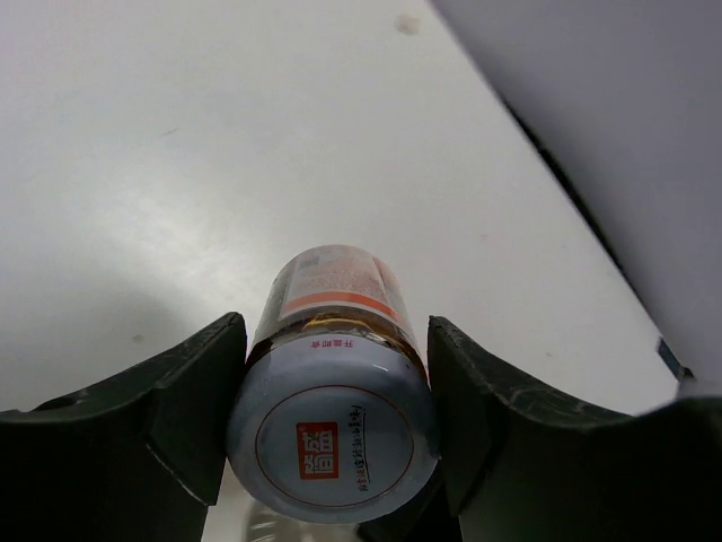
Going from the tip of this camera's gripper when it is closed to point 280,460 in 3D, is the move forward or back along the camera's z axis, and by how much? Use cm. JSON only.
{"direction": "back", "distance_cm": 3.9}

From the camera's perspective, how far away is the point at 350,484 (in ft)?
0.373

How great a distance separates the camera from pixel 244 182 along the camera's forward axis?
40.0cm

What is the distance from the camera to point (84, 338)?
32.8 centimetres

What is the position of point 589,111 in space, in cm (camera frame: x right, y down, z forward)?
(30.7, -21.2, 56.8)

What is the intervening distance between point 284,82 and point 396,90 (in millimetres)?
140

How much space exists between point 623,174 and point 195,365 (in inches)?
27.05

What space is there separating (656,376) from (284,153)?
80.6 cm

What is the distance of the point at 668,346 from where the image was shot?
2.804 ft

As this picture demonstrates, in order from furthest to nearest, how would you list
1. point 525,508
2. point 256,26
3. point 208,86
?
1. point 256,26
2. point 208,86
3. point 525,508

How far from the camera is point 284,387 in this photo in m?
0.105

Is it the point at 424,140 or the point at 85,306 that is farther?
the point at 424,140

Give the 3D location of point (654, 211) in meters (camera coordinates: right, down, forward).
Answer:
(0.443, -0.093, 0.641)

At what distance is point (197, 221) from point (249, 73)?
0.148 metres

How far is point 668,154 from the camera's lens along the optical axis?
562mm

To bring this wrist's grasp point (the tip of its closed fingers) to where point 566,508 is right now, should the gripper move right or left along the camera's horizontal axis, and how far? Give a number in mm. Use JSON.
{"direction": "right", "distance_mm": 34}

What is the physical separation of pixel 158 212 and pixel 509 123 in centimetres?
47.7

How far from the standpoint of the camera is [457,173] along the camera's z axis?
549 millimetres

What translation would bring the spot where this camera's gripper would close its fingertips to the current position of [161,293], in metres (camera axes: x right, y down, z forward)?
(-0.149, -0.002, 0.209)

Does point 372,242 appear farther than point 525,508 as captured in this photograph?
Yes

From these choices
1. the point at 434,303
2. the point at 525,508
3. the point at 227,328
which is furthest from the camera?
the point at 434,303

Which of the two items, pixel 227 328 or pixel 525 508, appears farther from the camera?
pixel 227 328

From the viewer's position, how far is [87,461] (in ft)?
0.197

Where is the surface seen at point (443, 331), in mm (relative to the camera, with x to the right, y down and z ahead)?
(26, 16, 125)

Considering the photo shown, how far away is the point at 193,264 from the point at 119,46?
18.2cm

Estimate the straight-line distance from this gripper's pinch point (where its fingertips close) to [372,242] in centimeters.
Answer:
33.1

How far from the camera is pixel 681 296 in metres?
0.740
